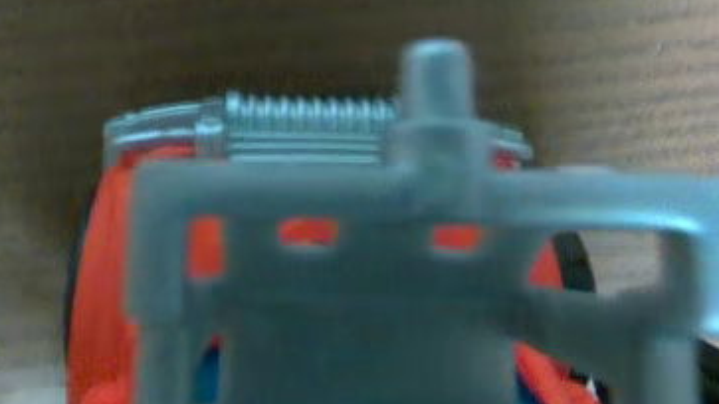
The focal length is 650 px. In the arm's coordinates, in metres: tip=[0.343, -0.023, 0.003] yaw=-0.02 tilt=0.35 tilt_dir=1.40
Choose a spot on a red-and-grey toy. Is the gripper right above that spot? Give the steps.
Red-and-grey toy: at (102, 329)
Spot straight below the gripper: (272, 340)
Error right in the image ≈ -0.022 m
Error up in the image ≈ 0.007 m
Image right, in the arm's axes = (cos(yaw), sin(yaw)) = (cos(-0.02), sin(-0.02)) = (1.000, -0.020)
Image up, in the arm's axes = (-sin(yaw), cos(yaw)) = (0.020, 1.000)
Move = error right * image right + error up * image up = -0.022 * (1.000, -0.020) + 0.007 * (0.020, 1.000) = (-0.022, 0.007) m
New position = tip + move = (0.343, -0.023) + (-0.022, 0.007) = (0.321, -0.016) m
Distance to move = sqrt((-0.022)^2 + 0.007^2) = 0.023 m
Lined up (within 0.02 m)? 0.023 >= 0.02, so no
